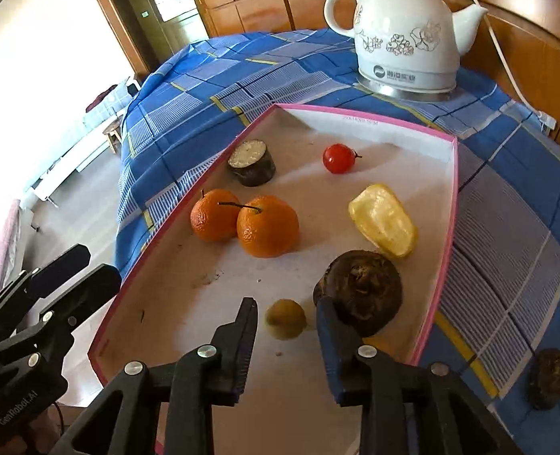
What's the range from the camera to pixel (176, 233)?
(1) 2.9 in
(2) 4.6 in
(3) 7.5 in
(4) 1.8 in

(3)

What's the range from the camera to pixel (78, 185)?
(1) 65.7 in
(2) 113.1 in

(1)

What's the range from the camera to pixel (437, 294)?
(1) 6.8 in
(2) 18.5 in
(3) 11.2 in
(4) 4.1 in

(4)

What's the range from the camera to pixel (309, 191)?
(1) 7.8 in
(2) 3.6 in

(1)

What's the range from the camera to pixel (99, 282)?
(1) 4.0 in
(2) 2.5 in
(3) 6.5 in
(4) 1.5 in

(1)

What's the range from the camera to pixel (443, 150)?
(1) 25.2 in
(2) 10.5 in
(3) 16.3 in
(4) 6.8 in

(4)

